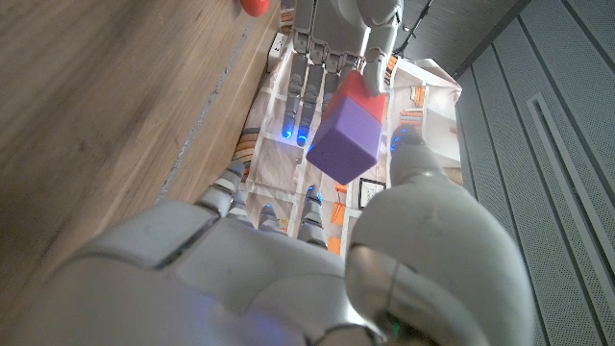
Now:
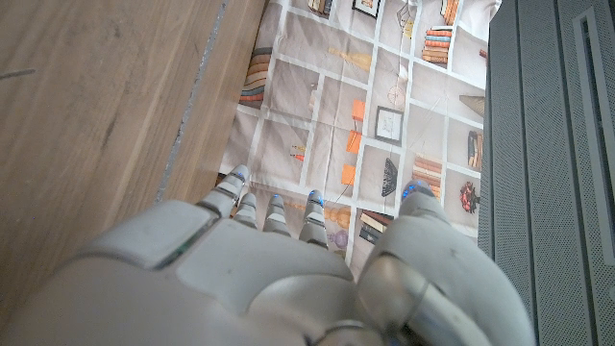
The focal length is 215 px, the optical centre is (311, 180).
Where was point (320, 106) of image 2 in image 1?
[304, 179]
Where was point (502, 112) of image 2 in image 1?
[482, 178]
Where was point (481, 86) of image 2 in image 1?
[456, 158]
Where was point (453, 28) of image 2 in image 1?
[423, 110]
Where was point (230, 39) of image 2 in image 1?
[216, 126]
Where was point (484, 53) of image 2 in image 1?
[454, 130]
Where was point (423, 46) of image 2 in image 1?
[398, 125]
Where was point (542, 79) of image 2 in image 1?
[512, 148]
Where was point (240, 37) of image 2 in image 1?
[228, 122]
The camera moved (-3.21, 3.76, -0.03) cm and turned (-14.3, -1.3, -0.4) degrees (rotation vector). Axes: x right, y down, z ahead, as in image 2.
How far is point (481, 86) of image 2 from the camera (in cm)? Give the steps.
Same point in image 1: (456, 158)
Lens distortion: small, but non-square pixels can throw off triangulation
Estimated depth ≈ 78.6 cm
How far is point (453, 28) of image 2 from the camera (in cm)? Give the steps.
Same point in image 1: (423, 110)
Lens distortion: small, but non-square pixels can throw off triangulation
Estimated depth ≈ 79.1 cm
